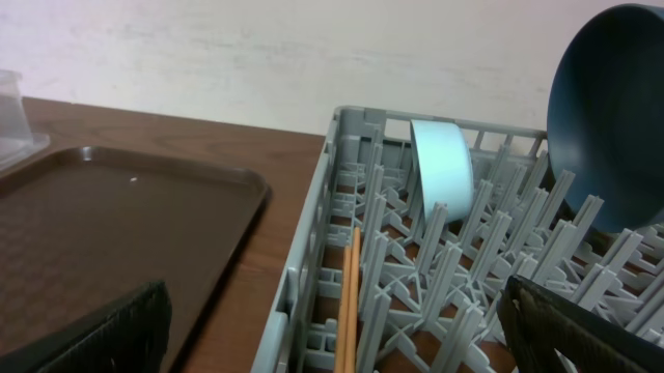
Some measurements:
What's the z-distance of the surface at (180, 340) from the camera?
I'd estimate 25 cm.
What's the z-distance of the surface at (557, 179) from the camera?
I'd estimate 38 cm.
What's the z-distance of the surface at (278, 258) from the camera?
I'd estimate 34 cm.
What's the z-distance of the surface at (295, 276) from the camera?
I'd estimate 20 cm.
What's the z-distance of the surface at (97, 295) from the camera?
I'd estimate 28 cm.
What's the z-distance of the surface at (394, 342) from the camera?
I'd estimate 25 cm.
